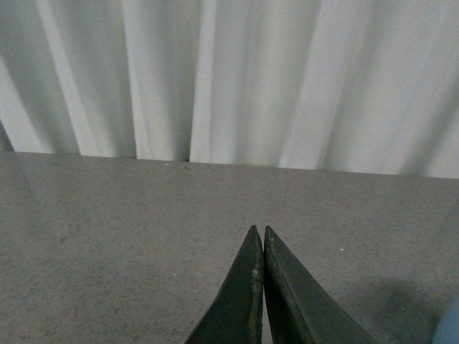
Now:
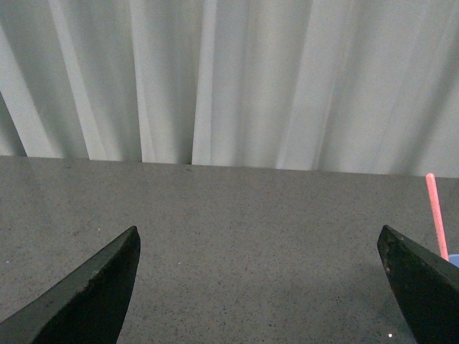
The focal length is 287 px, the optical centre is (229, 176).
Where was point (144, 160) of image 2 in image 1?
[139, 157]
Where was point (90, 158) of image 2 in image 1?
[82, 153]
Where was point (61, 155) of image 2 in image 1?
[50, 150]
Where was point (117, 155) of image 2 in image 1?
[110, 151]
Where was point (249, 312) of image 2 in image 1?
hidden
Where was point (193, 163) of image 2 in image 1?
[191, 161]
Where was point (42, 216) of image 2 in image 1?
[28, 218]
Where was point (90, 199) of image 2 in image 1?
[80, 200]
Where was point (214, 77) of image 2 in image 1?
[213, 69]
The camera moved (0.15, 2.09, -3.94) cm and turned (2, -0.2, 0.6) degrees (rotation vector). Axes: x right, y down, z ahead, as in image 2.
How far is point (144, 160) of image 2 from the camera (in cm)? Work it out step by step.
Same point in image 1: (139, 157)
Lens distortion: small
Corrected for the turn = (139, 157) rotated by (-2, 0.2, -0.6) degrees = (140, 168)
Disparity in y = 168 - 160 = 8 px, too small to triangulate
Depth by eye ≈ 72.1 cm
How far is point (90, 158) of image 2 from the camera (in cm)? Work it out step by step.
Same point in image 1: (82, 153)
Lens distortion: small
Corrected for the turn = (82, 153) rotated by (-2, 0.2, -0.6) degrees = (83, 165)
Disparity in x = 83 - 90 = -7 px, too small to triangulate
Depth by eye ≈ 73.2 cm
